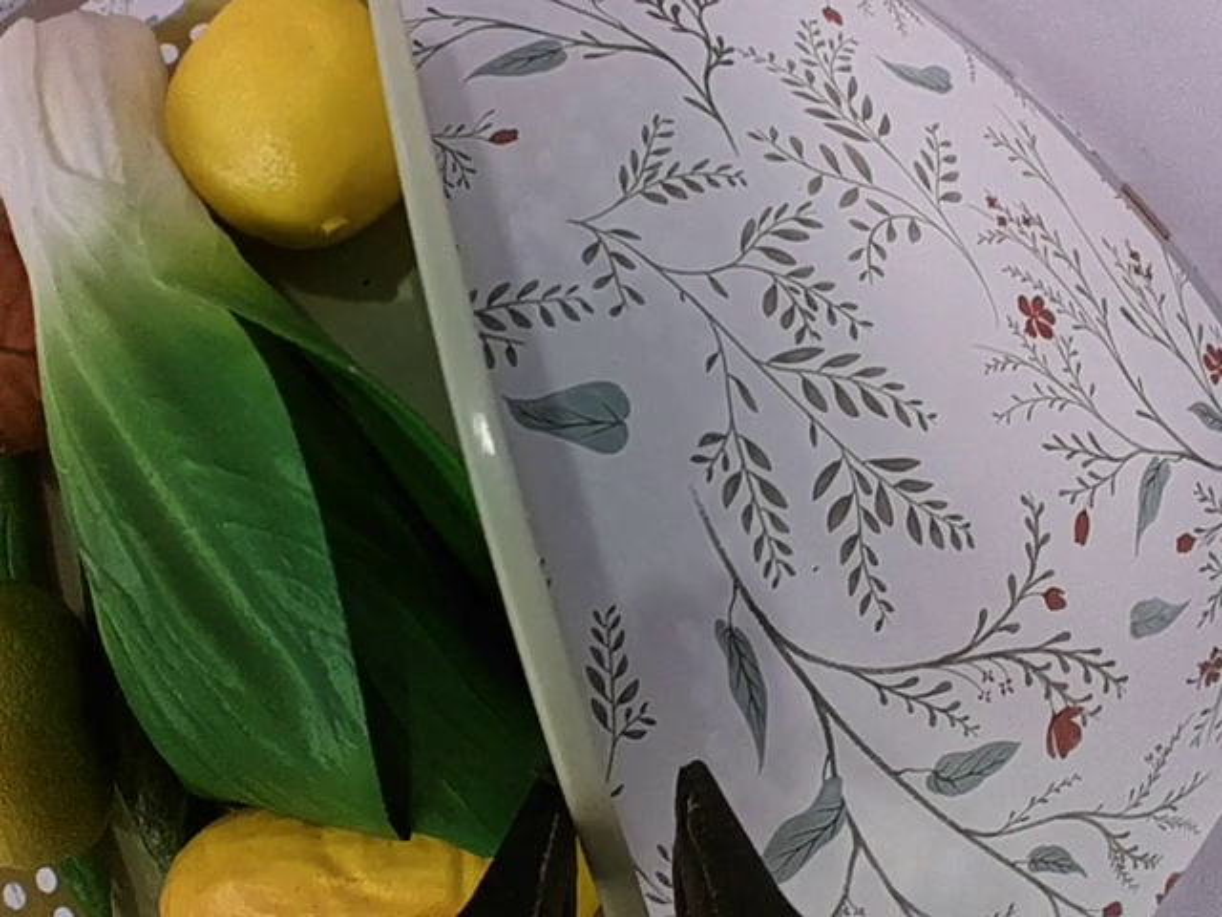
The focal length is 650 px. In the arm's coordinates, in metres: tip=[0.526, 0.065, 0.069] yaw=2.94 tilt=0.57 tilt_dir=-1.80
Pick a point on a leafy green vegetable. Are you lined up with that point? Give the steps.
Leafy green vegetable: pixel (273, 520)
Spot straight below the gripper: (619, 696)
Offset right in the picture ~ -0.050 m
Offset up in the picture ~ 0.042 m
Picture right, in the arm's axes = (cos(yaw), sin(yaw)) = (cos(2.94), sin(2.94)) = (-0.980, 0.200)
Picture up, in the arm's axes = (-sin(yaw), cos(yaw)) = (-0.200, -0.980)
Move = offset right * picture right + offset up * picture up = -0.050 * (-0.980, 0.200) + 0.042 * (-0.200, -0.980) = (0.041, -0.051) m
Target = tip + move = (0.526, 0.065) + (0.041, -0.051) = (0.567, 0.014) m
Length of the move = sqrt(0.041**2 + (-0.051)**2) = 0.065 m
Lined up (within 0.02 m)? 0.065 >= 0.02, so no
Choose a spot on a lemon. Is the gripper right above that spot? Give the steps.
Lemon: pixel (277, 125)
Spot straight below the gripper: (619, 696)
Offset right in the picture ~ -0.071 m
Offset up in the picture ~ 0.127 m
Picture right, in the arm's axes = (cos(yaw), sin(yaw)) = (cos(2.94), sin(2.94)) = (-0.980, 0.200)
Picture up, in the arm's axes = (-sin(yaw), cos(yaw)) = (-0.200, -0.980)
Move = offset right * picture right + offset up * picture up = -0.071 * (-0.980, 0.200) + 0.127 * (-0.200, -0.980) = (0.044, -0.139) m
Target = tip + move = (0.526, 0.065) + (0.044, -0.139) = (0.570, -0.074) m
Length of the move = sqrt(0.044**2 + (-0.139)**2) = 0.146 m
Lined up (within 0.02 m)? 0.146 >= 0.02, so no
